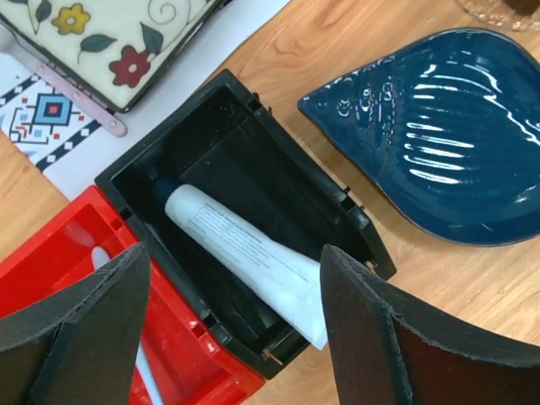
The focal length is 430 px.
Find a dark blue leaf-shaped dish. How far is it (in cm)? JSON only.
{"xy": [482, 150], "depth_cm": 31.3}
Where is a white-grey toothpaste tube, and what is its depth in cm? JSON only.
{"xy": [272, 269], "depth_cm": 29.5}
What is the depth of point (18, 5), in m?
0.40
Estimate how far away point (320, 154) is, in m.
0.35
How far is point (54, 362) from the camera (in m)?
0.07
